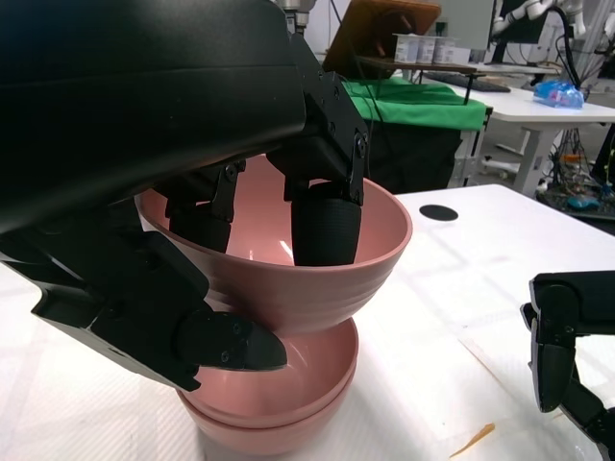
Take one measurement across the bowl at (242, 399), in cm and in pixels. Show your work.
Actual span ≈ 9.5 cm
Edge pixels: (200, 412), (357, 355)
Span in pixels = sqrt((357 - 200)^2 + (412 - 355)^2) = 167 px
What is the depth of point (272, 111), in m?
0.08
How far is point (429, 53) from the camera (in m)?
0.94
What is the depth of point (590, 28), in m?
2.31
